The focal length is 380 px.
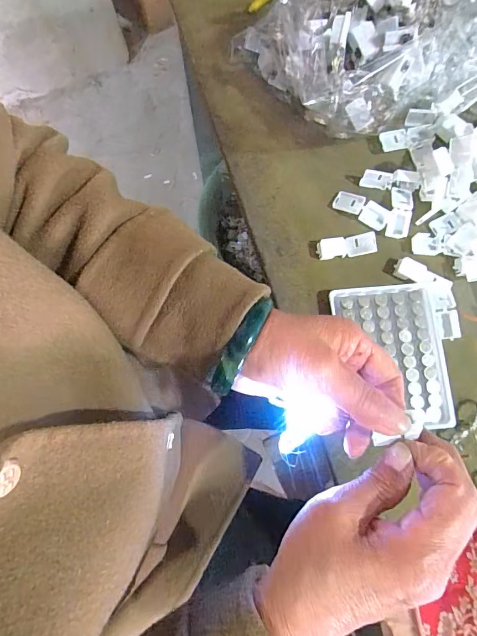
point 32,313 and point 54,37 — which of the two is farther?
point 54,37

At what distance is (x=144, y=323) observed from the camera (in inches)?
9.45

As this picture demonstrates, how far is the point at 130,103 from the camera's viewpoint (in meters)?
1.17

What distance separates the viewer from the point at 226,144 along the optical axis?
38.8 cm

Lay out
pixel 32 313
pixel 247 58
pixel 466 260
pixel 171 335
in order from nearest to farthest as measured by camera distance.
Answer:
pixel 32 313 < pixel 171 335 < pixel 466 260 < pixel 247 58

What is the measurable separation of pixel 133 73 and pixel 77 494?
1299 millimetres

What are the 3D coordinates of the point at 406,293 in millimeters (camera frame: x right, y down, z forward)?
(154, -22, 350)

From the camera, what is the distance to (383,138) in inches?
14.90

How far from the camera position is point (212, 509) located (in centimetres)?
41.1

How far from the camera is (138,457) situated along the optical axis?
203 millimetres

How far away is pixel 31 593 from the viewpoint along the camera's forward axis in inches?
6.01

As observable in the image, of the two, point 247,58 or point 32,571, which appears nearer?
point 32,571

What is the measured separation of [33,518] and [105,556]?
0.122ft

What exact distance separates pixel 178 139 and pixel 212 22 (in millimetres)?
783

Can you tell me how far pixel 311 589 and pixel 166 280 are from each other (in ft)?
0.60

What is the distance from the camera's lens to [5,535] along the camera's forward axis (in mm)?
158

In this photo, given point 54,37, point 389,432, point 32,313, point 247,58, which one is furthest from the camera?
point 54,37

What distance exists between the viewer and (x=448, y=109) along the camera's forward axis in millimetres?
374

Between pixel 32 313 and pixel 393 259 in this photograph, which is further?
pixel 393 259

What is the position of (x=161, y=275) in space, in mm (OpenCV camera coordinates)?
(-46, -26, 231)

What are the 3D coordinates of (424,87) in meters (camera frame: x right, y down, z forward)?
(0.179, -0.222, 0.370)

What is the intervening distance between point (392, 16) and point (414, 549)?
0.38m

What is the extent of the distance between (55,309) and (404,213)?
319 millimetres
